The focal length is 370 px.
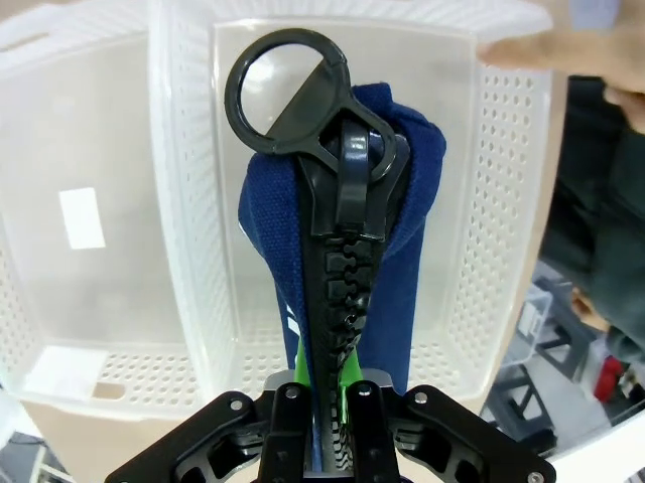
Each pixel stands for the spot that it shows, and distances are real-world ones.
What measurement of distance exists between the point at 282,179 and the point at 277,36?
0.042m

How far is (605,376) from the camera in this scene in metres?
1.030

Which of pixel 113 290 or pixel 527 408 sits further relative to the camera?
pixel 527 408

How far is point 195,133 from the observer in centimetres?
19.5

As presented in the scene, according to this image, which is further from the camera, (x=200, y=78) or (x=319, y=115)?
(x=200, y=78)

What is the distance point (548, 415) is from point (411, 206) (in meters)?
1.915

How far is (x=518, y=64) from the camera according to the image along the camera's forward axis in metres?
0.180

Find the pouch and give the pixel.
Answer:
[403,253]

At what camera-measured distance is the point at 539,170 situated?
0.189 m

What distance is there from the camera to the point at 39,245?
0.243m

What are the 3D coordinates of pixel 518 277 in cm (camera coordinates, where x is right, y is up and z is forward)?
(12.6, -1.9, 21.7)

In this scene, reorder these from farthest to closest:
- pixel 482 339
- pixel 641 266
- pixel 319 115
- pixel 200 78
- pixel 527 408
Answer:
pixel 527 408, pixel 641 266, pixel 482 339, pixel 200 78, pixel 319 115

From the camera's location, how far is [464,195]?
0.265 meters

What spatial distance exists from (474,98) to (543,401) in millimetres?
1869

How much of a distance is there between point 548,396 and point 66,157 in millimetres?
2020

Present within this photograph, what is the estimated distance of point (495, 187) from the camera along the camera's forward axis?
23.1cm

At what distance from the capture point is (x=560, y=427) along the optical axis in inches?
54.84

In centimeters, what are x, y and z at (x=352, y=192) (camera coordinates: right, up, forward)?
(0.6, 1.4, 8.9)
